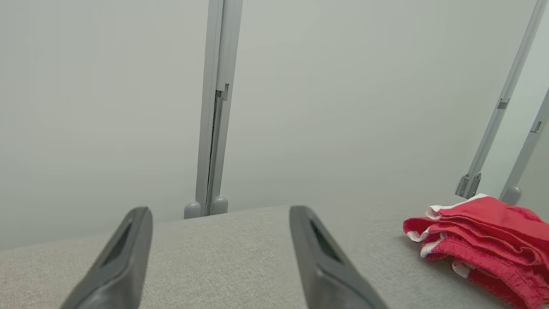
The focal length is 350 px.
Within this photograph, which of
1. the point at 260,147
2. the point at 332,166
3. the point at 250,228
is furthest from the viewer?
the point at 332,166

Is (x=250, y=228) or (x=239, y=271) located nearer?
(x=239, y=271)

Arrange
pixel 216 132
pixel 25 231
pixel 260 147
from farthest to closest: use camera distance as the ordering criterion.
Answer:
pixel 260 147, pixel 216 132, pixel 25 231

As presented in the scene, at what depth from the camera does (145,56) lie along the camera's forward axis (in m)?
0.60

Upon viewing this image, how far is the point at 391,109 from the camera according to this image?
0.99 metres

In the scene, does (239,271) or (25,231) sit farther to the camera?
(25,231)

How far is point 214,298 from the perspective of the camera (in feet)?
1.02

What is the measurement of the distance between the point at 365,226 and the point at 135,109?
43.9 cm

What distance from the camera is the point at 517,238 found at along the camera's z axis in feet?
1.24

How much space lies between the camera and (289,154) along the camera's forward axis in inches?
34.36

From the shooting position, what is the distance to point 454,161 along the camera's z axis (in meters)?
1.23

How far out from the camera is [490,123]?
122.1 cm

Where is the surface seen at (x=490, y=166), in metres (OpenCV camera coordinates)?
(0.715, 0.042, 1.254)

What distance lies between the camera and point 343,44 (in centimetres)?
83.0

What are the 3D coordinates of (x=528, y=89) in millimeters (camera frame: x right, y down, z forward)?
(757, -194, 1134)

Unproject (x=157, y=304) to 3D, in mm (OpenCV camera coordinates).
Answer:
(-103, 133, 292)

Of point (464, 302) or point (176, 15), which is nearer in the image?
point (464, 302)

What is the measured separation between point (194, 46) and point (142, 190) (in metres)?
0.30

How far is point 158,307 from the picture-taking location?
0.29 meters

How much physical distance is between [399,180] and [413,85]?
301mm

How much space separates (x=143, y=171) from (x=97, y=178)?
8.8 centimetres

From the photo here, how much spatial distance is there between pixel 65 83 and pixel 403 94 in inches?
32.31

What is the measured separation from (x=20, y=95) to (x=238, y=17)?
40.9 centimetres
